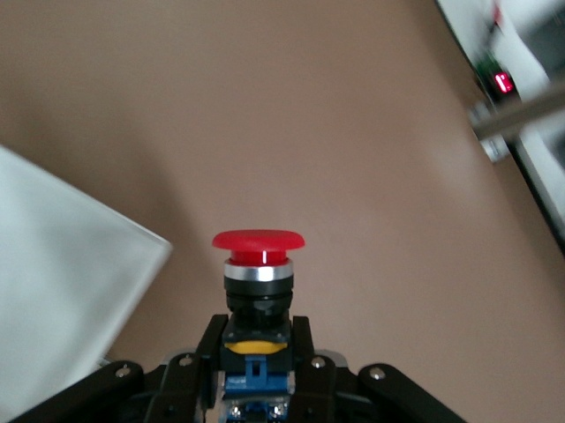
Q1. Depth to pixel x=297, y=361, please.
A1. 12.1 cm

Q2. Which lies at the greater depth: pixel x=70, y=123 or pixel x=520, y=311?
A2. pixel x=520, y=311

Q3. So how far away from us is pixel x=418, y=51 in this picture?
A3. 48.4 cm

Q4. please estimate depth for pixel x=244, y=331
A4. 13.2 cm

